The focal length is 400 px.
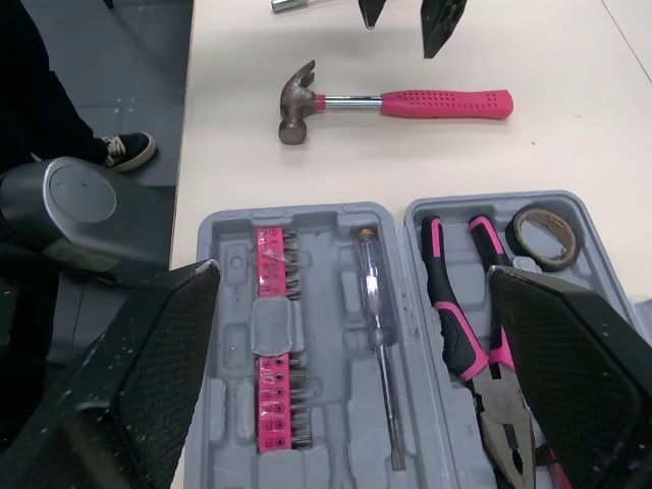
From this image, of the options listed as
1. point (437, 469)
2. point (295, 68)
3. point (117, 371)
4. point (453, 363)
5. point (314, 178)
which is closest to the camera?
point (117, 371)

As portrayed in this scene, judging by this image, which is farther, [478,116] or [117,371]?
[478,116]

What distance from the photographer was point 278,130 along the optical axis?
11.69 inches

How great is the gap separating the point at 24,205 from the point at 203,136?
0.15 meters

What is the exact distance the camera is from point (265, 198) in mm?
280

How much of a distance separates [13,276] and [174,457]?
0.28 metres

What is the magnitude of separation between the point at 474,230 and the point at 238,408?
175mm

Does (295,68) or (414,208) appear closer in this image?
(414,208)

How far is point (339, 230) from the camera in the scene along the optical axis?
0.825 feet

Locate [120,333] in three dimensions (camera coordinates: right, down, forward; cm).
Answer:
(-3.3, 1.4, 6.3)

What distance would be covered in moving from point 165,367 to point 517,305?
0.239 ft

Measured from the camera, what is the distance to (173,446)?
7.0 centimetres

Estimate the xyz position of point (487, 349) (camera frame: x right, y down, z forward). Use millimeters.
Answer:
(92, 58, 224)

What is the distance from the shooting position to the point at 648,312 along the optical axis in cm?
21.8

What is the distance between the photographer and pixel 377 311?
0.23 m

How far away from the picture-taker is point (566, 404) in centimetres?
7.0

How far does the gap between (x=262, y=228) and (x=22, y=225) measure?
0.701 ft

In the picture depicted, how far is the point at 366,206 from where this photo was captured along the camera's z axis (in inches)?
9.84

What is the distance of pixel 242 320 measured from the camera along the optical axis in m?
0.23

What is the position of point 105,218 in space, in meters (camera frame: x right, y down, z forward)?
(-0.197, -0.026, 0.349)

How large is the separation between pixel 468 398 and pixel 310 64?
273mm

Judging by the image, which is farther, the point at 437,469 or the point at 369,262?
the point at 369,262

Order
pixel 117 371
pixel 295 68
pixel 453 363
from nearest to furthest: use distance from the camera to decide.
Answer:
pixel 117 371 → pixel 453 363 → pixel 295 68
